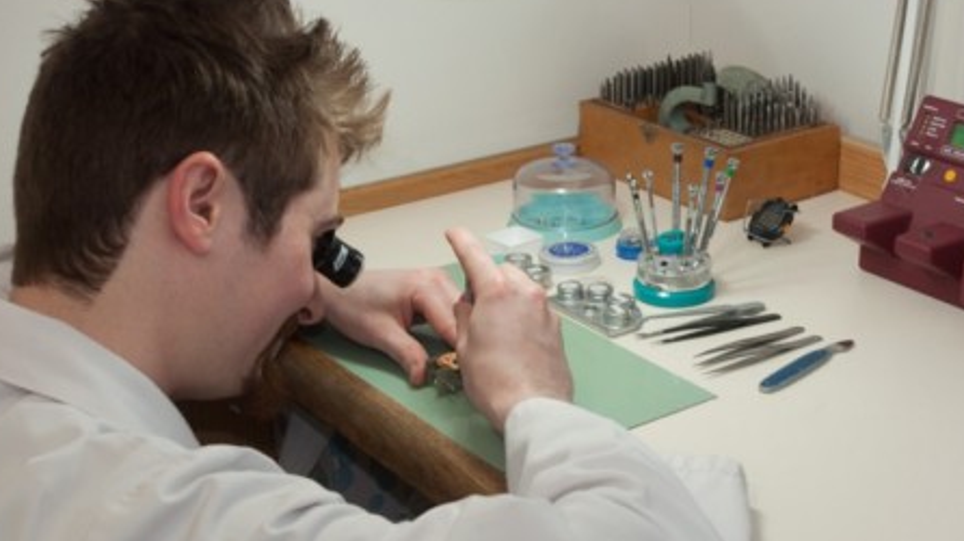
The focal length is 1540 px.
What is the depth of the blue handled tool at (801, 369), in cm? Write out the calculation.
Edges: (759, 391), (848, 339)
Real size across the view: about 10.0 cm
Apparent size = sqrt((848 - 759)^2 + (391 - 339)^2) = 103 px
Distance from the camera = focal length * real size / apparent size = 1540 * 10.0 / 103 = 149.5 cm
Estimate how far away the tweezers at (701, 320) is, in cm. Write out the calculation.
Edges: (638, 331), (766, 304)
Real size across the view: about 14.0 cm
Apparent size = sqrt((766 - 638)^2 + (331 - 304)^2) = 131 px
Distance from the camera = focal length * real size / apparent size = 1540 * 14.0 / 131 = 164.6 cm
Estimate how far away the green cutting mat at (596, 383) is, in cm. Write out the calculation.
Edges: (309, 335), (711, 396)
Real size across the view: about 38.9 cm
Apparent size = sqrt((711 - 309)^2 + (396 - 335)^2) = 407 px
Distance from the camera = focal length * real size / apparent size = 1540 * 38.9 / 407 = 147.2 cm
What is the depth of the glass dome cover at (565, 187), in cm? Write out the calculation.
Edges: (513, 192), (615, 192)
Real size across the view: about 12.8 cm
Apparent size = 615 - 513 = 102 px
Distance from the camera = focal length * real size / apparent size = 1540 * 12.8 / 102 = 193.3 cm
